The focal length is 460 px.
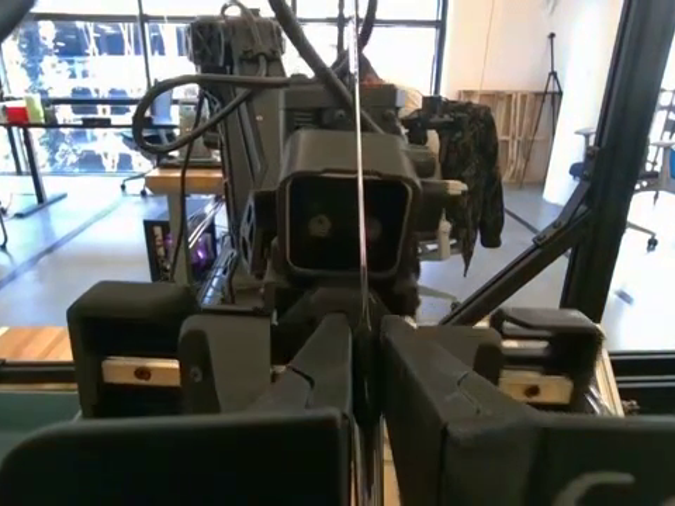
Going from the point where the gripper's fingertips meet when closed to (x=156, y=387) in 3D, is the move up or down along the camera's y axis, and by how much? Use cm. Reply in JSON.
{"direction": "down", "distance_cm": 2.8}

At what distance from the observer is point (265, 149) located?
1.062ft

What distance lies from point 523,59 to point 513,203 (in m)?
1.240

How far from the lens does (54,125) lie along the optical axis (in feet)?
11.943

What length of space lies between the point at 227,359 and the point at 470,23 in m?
4.319

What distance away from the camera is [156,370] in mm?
160

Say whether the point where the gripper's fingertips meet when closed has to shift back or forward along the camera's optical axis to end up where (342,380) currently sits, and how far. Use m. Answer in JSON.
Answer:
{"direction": "back", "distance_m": 0.038}

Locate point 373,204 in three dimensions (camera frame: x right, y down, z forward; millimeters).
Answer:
(12, -17, 160)

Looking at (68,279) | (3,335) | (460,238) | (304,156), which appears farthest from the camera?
(68,279)

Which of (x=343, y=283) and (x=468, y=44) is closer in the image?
(x=343, y=283)

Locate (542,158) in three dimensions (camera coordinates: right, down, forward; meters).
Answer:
(1.839, -0.854, 4.123)

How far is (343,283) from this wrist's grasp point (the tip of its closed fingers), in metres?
0.065

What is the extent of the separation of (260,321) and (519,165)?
4.435 metres

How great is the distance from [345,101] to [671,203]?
446.1 cm

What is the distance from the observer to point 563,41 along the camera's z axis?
3849 mm

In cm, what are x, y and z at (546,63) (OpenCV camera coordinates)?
(178.1, -161.5, 390.7)

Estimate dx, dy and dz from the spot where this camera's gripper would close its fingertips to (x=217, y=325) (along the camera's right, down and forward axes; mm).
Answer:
(-46, 3, 34)

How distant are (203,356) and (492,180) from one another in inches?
77.00

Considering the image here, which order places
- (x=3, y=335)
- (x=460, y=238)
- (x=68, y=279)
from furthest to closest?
(x=68, y=279), (x=460, y=238), (x=3, y=335)

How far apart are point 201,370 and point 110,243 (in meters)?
3.475

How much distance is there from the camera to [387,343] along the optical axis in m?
0.088

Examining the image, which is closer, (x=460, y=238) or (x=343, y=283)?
(x=343, y=283)

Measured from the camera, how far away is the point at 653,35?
1.291 feet

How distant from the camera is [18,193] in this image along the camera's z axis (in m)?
3.829

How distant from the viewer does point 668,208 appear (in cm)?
374.6

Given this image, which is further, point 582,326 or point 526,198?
point 526,198

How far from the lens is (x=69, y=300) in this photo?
2.454 metres
